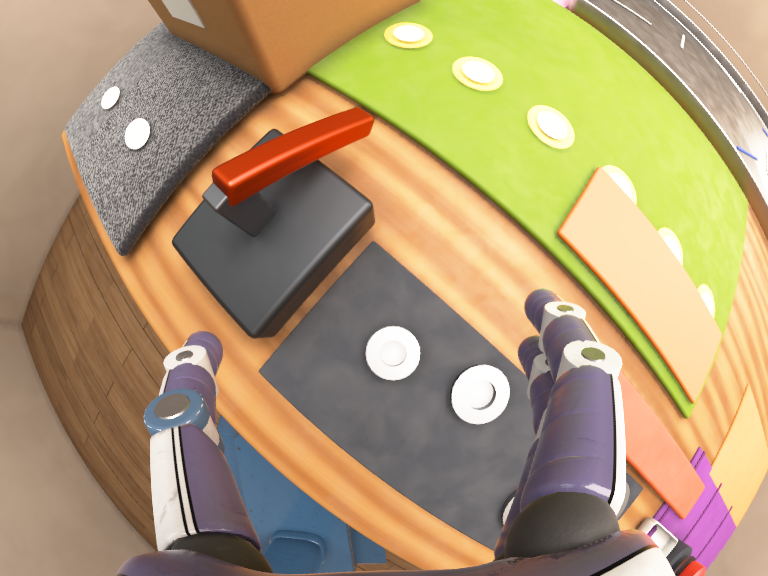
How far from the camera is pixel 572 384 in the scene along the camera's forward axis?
59 millimetres

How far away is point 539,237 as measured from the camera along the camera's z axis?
0.329 m

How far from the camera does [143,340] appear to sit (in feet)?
3.463

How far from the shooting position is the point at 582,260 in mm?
321

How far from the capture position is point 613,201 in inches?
12.70

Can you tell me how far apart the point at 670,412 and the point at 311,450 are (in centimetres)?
53.1

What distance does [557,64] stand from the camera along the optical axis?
36.4 centimetres

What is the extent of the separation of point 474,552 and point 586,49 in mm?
849

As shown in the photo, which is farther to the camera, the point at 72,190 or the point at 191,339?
the point at 72,190

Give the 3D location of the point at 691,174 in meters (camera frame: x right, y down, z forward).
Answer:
(0.566, -0.209, 0.339)

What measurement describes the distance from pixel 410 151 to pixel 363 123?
0.301ft

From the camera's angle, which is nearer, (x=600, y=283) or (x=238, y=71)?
(x=600, y=283)

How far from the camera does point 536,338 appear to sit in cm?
12.6

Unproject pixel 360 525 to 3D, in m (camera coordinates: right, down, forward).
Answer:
(-0.029, 0.293, 0.304)

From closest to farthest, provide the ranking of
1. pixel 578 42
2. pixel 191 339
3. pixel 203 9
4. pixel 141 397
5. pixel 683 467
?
pixel 191 339 → pixel 203 9 → pixel 683 467 → pixel 578 42 → pixel 141 397

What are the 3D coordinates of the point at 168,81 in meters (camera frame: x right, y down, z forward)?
(-0.369, -0.353, 0.355)

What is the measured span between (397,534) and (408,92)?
1.873 feet

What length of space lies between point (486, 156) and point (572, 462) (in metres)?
0.370

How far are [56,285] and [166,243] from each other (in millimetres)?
1817

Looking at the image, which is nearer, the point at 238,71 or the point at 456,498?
the point at 456,498

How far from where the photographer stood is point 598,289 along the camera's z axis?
31.9 centimetres

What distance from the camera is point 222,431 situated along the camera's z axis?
82.4 centimetres

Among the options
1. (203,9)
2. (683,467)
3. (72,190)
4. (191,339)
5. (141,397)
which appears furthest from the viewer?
(72,190)
